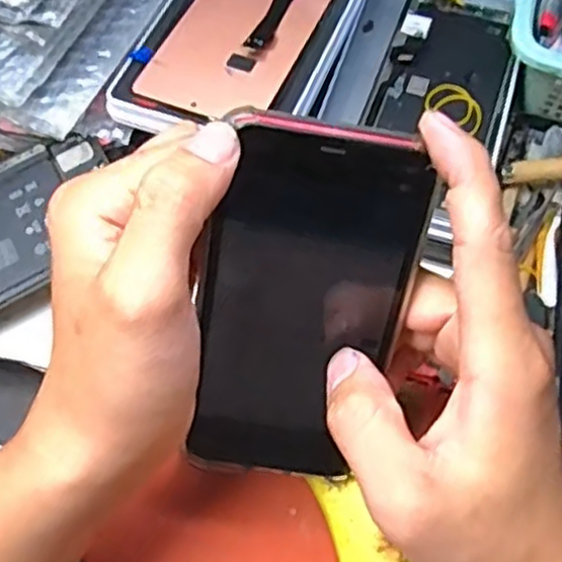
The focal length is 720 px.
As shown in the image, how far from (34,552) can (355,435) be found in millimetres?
116

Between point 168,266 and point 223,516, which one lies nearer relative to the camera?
point 168,266

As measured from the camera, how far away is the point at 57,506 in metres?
0.243

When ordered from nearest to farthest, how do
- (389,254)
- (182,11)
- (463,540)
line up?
1. (463,540)
2. (389,254)
3. (182,11)

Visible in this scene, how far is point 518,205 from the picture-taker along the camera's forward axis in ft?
1.330

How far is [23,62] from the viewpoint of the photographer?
0.355 metres

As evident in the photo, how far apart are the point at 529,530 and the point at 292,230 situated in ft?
0.414

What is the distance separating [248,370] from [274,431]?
3.1cm

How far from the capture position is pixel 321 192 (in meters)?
0.247

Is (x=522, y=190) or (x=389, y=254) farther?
(x=522, y=190)

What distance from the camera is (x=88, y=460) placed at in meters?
0.235

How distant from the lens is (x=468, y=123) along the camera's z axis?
40.2cm

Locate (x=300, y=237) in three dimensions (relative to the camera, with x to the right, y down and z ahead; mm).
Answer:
(7, -16, 260)

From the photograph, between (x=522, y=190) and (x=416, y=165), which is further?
(x=522, y=190)

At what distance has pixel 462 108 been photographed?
40.4cm

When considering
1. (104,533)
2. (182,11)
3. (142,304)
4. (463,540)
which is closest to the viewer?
(142,304)

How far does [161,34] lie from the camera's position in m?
0.390

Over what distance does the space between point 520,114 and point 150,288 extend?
0.999 feet

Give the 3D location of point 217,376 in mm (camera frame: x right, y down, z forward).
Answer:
(-25, 37, 286)

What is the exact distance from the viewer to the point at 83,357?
8.93 inches

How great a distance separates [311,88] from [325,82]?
0.019m

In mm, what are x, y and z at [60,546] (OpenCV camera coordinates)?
(-77, 92, 256)

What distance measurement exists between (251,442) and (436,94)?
0.225 meters
